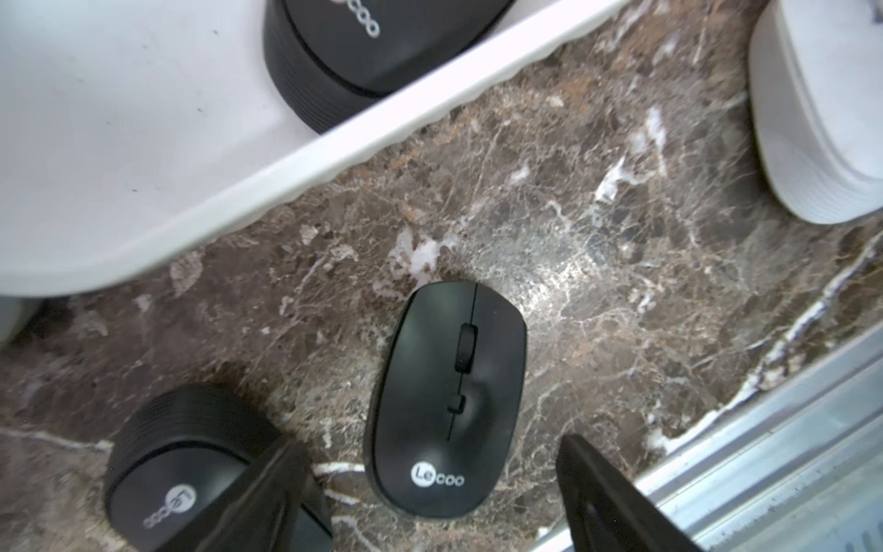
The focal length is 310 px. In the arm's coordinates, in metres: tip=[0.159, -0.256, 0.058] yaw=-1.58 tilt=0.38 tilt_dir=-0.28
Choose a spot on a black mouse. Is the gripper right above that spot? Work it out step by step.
Black mouse: pixel (446, 399)
Spot straight below the gripper: (425, 413)
Gap right in the picture ~ 0.008 m
Gap up in the picture ~ 0.004 m
Picture right, in the arm's axes = (cos(yaw), sin(yaw)) = (cos(-1.58), sin(-1.58)) = (-0.009, -1.000)
Picture up, in the arm's axes = (-sin(yaw), cos(yaw)) = (1.000, -0.009)
Move = gap right * picture right + gap up * picture up = 0.008 * (-0.009, -1.000) + 0.004 * (1.000, -0.009) = (0.004, -0.008) m
Goal = tip + move = (0.159, -0.256) + (0.004, -0.008) = (0.163, -0.264) m
Distance to move = sqrt(0.004**2 + (-0.008)**2) = 0.009 m
Lined up (within 0.02 m)? 0.009 < 0.02, so yes
